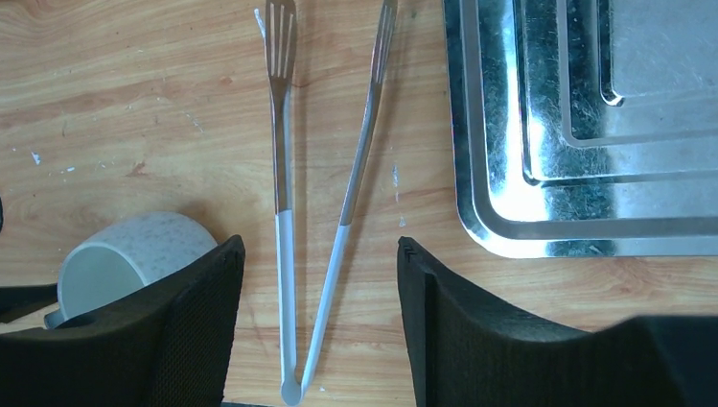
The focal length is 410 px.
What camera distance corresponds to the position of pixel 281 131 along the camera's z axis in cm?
28.2

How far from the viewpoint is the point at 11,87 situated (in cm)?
35.5

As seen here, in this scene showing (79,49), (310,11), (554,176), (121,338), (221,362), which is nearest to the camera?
(121,338)

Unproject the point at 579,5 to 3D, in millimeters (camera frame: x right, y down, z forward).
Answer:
(125, -113, 237)

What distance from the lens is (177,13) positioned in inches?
11.89

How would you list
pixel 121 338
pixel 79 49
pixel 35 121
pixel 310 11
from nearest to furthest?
pixel 121 338, pixel 310 11, pixel 79 49, pixel 35 121

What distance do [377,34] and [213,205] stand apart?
0.584ft

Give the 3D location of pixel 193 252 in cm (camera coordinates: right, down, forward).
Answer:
(-11.2, 3.3, 27.2)

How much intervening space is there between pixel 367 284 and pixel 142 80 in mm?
240

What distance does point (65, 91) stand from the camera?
0.340 metres

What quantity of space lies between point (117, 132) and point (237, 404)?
0.822 ft

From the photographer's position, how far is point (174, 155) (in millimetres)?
322

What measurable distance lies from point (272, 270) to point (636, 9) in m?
0.284

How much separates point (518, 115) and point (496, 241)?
7.8 cm

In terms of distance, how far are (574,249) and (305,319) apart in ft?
0.627

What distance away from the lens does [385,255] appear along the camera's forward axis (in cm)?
29.1

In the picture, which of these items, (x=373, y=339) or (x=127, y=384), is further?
(x=373, y=339)

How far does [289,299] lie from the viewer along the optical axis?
0.311m

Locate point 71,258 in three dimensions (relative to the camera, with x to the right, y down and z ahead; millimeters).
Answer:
(-184, 35, 253)

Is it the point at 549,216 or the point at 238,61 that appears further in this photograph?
the point at 238,61

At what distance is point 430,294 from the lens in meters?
0.097

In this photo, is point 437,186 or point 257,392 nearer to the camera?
point 437,186

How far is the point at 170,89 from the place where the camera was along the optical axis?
1.030 feet
